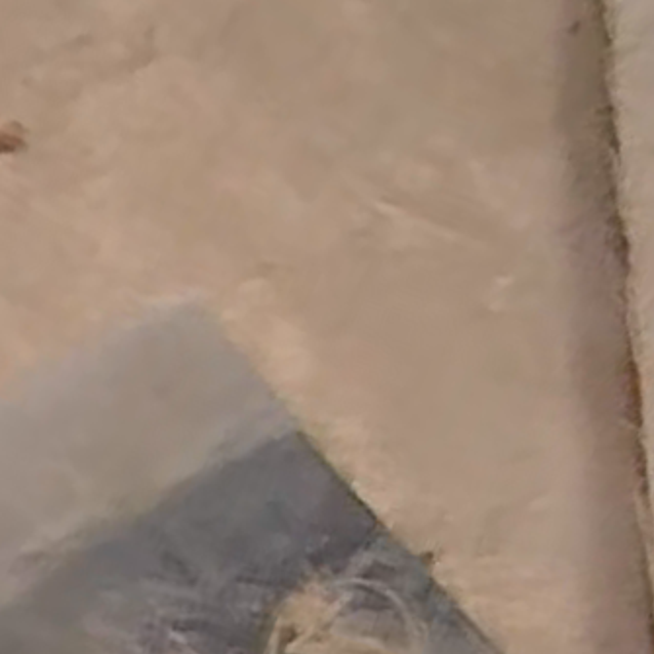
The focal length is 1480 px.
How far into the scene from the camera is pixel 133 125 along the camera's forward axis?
674mm

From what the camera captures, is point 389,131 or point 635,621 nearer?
point 635,621

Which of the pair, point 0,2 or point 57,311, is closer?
point 57,311

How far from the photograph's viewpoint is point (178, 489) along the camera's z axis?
0.543m

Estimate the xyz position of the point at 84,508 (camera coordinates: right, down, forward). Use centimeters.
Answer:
(-8.7, 6.6, 54.0)

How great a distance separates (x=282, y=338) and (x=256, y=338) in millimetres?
10

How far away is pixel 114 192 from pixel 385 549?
0.718ft

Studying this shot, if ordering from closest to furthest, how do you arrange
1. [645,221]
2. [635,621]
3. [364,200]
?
[635,621] < [645,221] < [364,200]

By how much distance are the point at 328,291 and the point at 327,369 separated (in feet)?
0.124

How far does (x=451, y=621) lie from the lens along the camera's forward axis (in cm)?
50.9

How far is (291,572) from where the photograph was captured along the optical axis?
525 millimetres

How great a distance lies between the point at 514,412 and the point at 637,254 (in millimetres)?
77

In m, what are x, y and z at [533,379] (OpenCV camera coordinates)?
(0.081, 0.021, 0.578)

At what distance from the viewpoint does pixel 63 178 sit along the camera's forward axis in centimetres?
65.7

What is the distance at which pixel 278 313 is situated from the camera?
1.994 ft

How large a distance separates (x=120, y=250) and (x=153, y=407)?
0.096 m

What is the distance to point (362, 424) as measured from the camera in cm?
56.7

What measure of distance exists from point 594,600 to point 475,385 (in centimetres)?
10.5

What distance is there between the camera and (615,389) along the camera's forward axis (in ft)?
1.857

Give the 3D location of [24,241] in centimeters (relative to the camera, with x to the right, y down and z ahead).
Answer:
(-12.7, -3.6, 63.8)

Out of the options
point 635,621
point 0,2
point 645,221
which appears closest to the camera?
point 635,621

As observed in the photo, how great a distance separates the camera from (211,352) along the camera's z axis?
568 millimetres

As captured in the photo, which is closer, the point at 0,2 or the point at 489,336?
the point at 489,336
